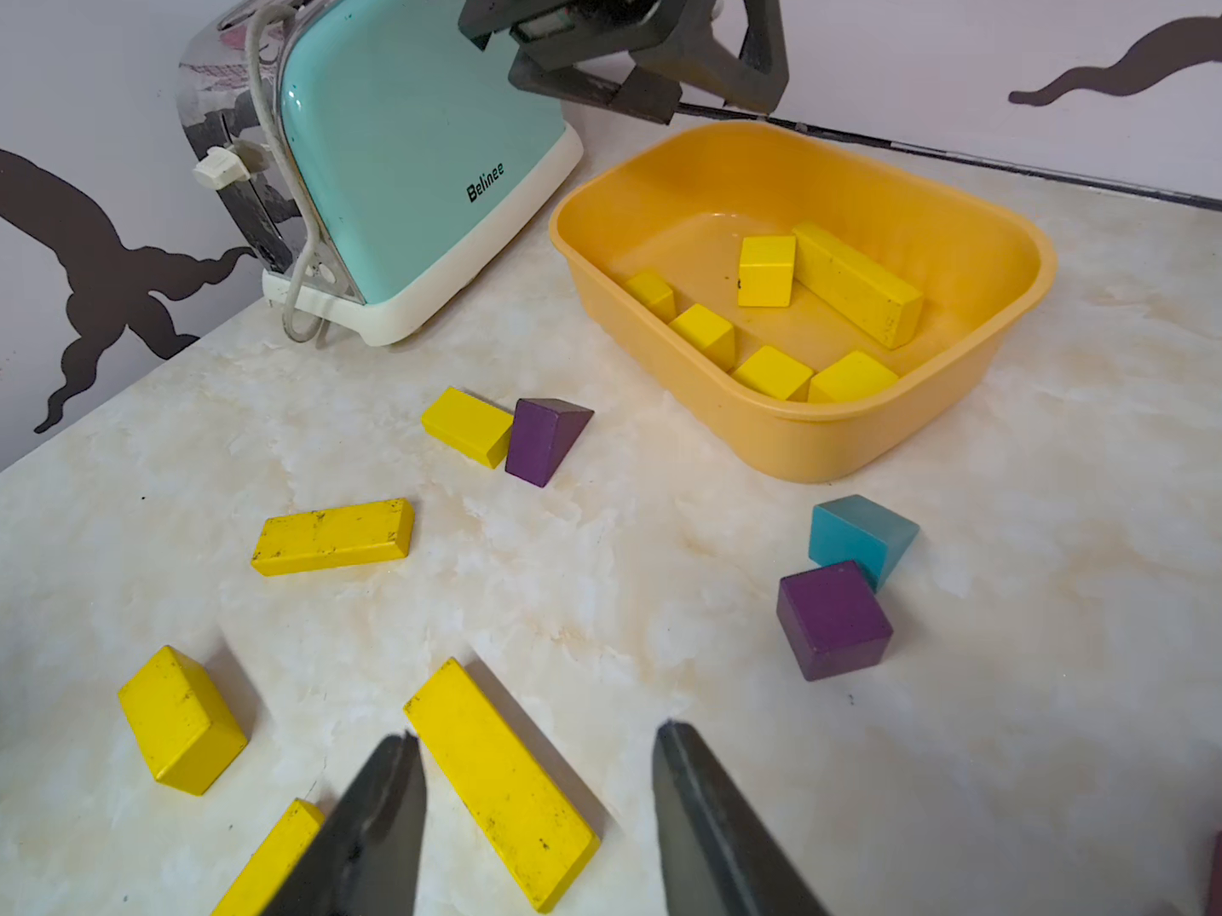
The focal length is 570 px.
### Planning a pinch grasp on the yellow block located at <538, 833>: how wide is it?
30 mm

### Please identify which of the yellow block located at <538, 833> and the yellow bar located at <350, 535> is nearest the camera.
the yellow block

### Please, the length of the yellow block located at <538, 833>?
91 mm

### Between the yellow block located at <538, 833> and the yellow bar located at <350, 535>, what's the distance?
174 mm

